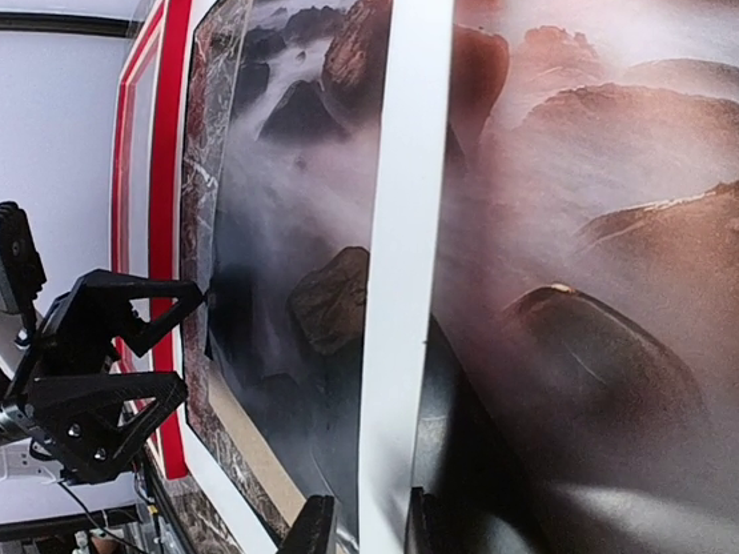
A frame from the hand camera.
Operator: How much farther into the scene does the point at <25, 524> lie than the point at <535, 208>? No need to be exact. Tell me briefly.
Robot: Approximately 58 cm.
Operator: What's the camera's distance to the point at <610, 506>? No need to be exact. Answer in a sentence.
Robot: I'd estimate 7 cm.
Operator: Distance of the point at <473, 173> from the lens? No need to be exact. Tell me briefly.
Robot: Maybe 10 cm.
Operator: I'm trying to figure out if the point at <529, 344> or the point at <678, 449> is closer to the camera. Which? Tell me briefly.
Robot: Should be the point at <678, 449>.
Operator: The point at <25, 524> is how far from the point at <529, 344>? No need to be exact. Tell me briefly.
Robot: Somewhere around 107 cm.
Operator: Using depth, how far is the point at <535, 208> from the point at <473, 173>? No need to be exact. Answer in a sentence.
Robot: It comes to 2 cm.
